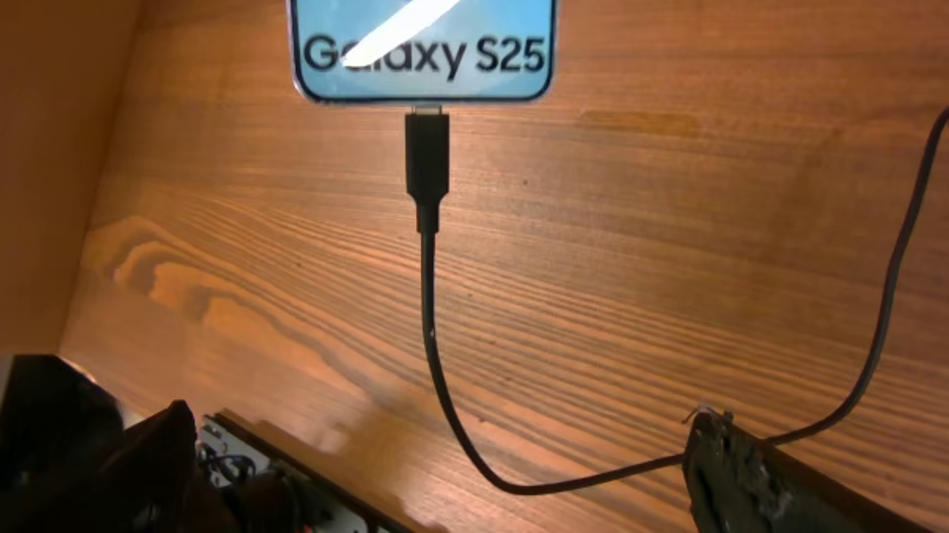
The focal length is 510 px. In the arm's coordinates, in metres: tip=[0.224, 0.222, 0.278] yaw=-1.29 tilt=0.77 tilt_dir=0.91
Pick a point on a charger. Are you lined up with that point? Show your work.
Charger: at (426, 165)
Going straight down, the gripper lands at: (655, 364)
Error right in the image ≈ -0.022 m
Error up in the image ≈ 0.065 m
Image right, in the arm's axes = (cos(yaw), sin(yaw)) = (cos(-1.29), sin(-1.29)) = (0.277, -0.961)
Image up, in the arm's axes = (-sin(yaw), cos(yaw)) = (0.961, 0.277)
Move = error right · image right + error up · image up = -0.022 · (0.277, -0.961) + 0.065 · (0.961, 0.277) = (0.056, 0.039) m
Target = tip + move = (0.224, 0.222) + (0.056, 0.039) = (0.280, 0.261) m
Distance to move = √(0.056² + 0.039²) = 0.068 m
Lined up (within 0.02 m)? 0.068 ≥ 0.02, so no
